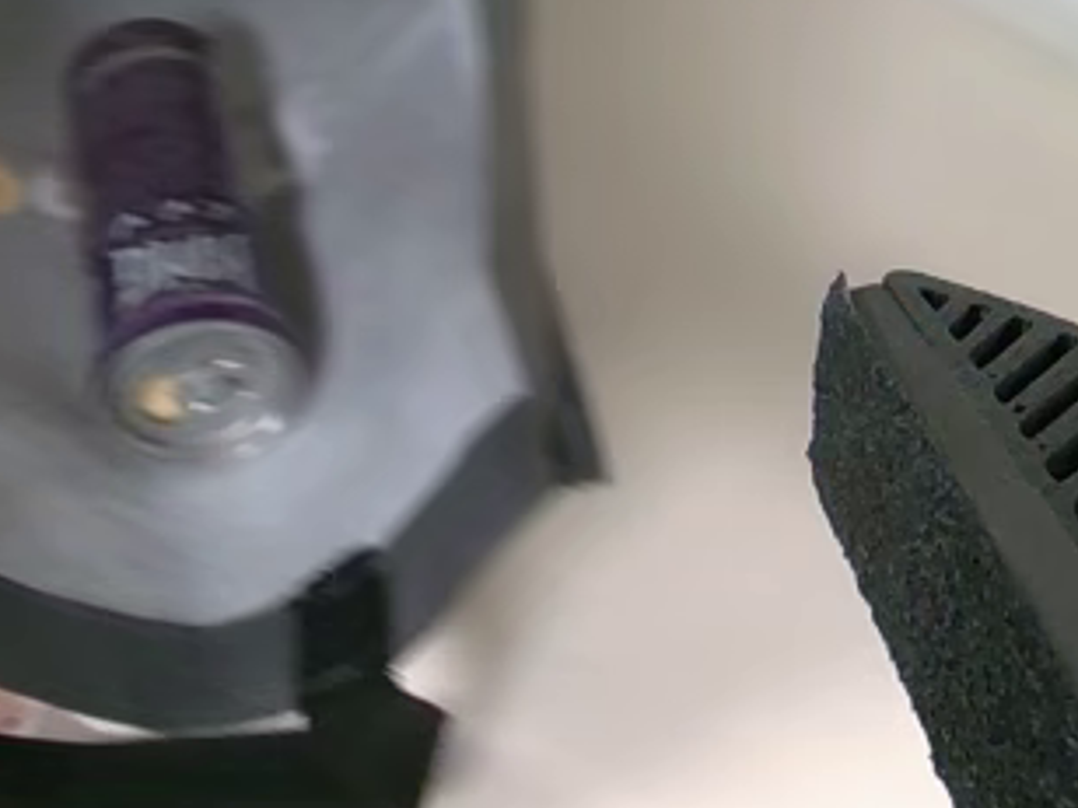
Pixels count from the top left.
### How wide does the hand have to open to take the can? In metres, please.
0.048 m

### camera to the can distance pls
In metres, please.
0.363 m

